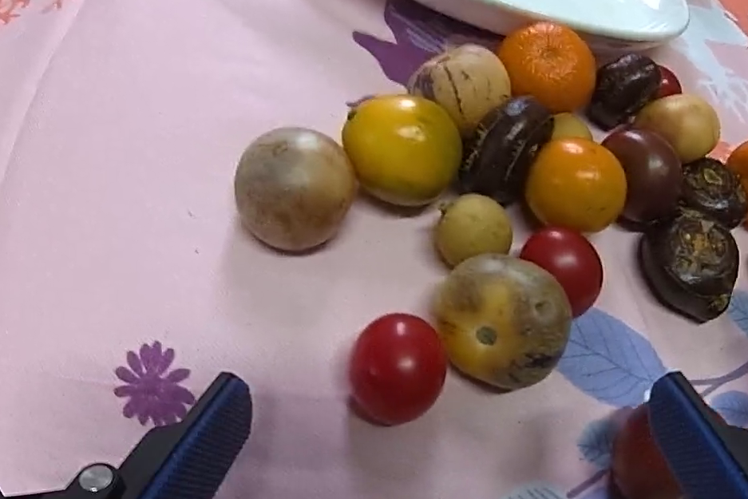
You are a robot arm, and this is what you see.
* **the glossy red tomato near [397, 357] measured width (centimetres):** 3
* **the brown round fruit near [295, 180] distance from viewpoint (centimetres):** 14
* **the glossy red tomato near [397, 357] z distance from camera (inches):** 5
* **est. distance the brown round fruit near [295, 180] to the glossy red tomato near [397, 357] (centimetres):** 6
